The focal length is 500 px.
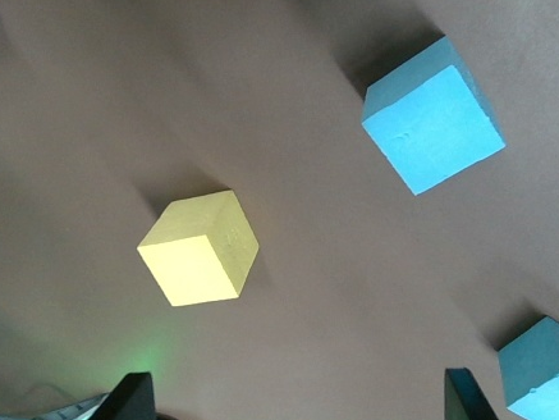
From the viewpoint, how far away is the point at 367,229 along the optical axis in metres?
0.391

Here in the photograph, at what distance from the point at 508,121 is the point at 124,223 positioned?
32.3 centimetres

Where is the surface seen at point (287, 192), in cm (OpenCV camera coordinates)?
(0.7, -1.4, 39.0)

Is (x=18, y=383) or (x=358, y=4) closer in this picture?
(x=358, y=4)

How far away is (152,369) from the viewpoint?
55.9 cm

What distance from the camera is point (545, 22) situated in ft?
0.908

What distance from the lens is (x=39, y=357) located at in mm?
596

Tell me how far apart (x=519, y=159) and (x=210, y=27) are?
0.751 ft

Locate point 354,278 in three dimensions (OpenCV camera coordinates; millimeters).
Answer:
(65, 58, 421)

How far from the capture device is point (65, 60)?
1.218 feet

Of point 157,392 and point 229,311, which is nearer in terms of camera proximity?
point 229,311

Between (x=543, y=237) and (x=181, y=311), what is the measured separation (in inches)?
13.18

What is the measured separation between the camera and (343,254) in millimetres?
410

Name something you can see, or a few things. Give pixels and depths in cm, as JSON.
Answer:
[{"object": "light blue block", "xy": [555, 377], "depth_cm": 35.4}]

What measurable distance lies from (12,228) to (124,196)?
13.1cm

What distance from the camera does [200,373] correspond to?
545 mm

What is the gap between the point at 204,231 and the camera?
1.175ft

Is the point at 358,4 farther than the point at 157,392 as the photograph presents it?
No
